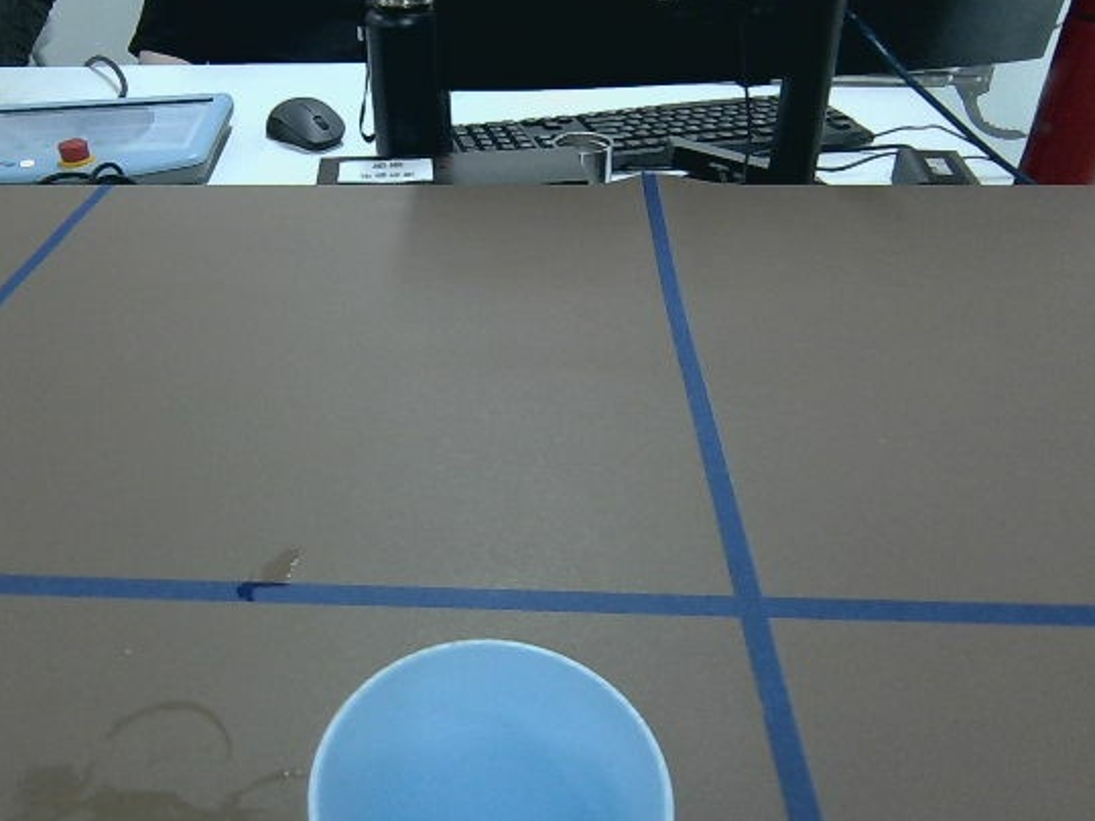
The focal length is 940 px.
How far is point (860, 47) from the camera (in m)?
0.718
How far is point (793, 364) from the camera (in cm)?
47.4
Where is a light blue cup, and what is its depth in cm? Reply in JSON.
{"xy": [486, 763], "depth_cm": 24.5}
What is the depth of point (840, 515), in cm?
38.4
